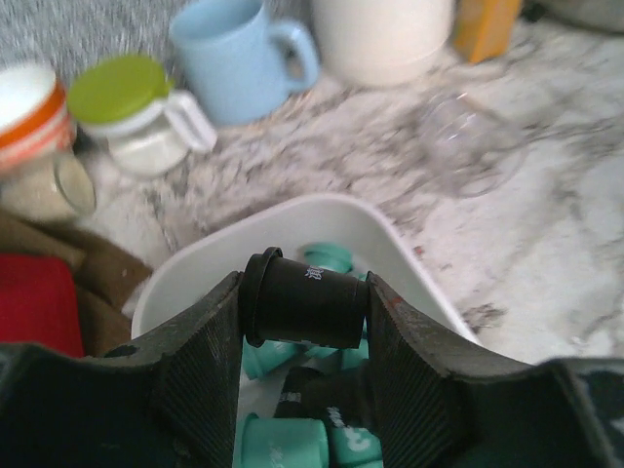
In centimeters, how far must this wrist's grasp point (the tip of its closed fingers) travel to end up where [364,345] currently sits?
9.1

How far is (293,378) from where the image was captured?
22.4 cm

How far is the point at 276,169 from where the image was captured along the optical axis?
1.146 feet

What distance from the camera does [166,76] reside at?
31.6 cm

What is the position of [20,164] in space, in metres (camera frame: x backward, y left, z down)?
(-0.321, 0.247, -0.061)

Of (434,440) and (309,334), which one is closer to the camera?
(434,440)

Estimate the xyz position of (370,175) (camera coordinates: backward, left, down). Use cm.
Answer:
(-33.1, -5.1, -5.2)

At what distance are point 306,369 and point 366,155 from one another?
198 mm

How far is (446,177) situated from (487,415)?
0.292 metres

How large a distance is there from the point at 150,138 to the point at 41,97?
0.096 m

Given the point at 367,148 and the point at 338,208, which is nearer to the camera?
the point at 338,208

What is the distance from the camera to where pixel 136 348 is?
0.077 m

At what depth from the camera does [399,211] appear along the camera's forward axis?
0.308m

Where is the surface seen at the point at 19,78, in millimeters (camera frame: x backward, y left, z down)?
(-358, 276, -149)

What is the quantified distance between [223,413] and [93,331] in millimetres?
231

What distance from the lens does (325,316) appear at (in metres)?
0.133

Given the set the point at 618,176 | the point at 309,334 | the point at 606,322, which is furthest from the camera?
the point at 618,176

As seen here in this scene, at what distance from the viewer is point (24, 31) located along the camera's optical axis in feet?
1.181

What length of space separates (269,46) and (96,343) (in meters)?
0.280

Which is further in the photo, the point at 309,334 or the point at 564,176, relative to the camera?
the point at 564,176

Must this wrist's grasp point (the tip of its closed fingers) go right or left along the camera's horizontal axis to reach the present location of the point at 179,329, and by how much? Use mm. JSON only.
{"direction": "left", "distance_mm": 25}

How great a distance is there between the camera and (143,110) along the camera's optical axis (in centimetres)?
30.4

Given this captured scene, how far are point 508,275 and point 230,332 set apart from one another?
0.750 ft

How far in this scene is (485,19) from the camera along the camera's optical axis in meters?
0.345

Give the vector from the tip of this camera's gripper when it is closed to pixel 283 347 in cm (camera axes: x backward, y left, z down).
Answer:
(-8.3, 1.1, 5.0)

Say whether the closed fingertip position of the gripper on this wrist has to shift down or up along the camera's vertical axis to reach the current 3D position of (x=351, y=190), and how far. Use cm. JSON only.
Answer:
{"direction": "up", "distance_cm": 5.6}

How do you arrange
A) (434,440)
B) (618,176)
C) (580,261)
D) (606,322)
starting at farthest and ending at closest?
(618,176)
(580,261)
(606,322)
(434,440)
